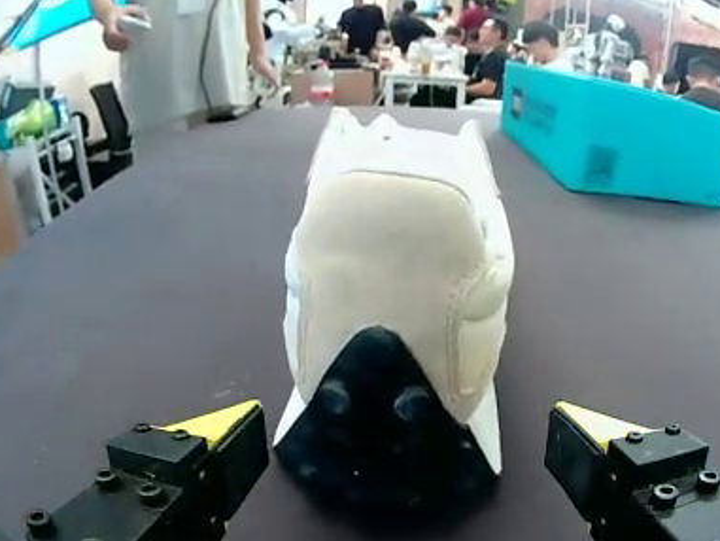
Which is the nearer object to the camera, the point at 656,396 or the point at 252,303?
the point at 656,396

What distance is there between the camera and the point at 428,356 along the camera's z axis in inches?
4.07

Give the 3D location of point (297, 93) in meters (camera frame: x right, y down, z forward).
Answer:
(-0.471, -1.251, 2.628)

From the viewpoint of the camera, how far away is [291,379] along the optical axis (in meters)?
0.197

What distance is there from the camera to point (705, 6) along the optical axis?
123.93 inches

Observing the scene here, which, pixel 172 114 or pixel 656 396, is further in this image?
pixel 172 114

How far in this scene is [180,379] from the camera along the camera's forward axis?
194 millimetres

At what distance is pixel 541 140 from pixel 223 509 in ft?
1.882

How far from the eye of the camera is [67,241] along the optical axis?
0.342m

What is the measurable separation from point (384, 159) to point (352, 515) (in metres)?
0.128

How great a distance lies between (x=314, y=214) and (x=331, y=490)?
0.104 meters

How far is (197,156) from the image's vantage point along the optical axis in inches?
22.86

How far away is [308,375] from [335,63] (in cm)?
308.5

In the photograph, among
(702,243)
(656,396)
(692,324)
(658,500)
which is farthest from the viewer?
(702,243)

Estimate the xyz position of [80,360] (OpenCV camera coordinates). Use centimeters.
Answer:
(-17.8, 5.6, 20.1)

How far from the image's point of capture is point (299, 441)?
12.9 centimetres

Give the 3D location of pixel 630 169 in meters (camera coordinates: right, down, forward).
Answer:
(0.333, -0.127, 0.401)

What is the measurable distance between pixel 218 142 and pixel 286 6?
9.455 feet

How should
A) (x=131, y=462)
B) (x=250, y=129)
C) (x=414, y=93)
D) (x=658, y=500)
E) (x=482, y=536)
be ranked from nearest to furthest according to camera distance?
(x=658, y=500)
(x=131, y=462)
(x=482, y=536)
(x=250, y=129)
(x=414, y=93)

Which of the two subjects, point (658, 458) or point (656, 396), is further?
point (656, 396)

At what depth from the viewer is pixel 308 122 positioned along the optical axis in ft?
2.546

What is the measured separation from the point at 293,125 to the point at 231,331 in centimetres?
61.0

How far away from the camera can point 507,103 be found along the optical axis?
66.5cm
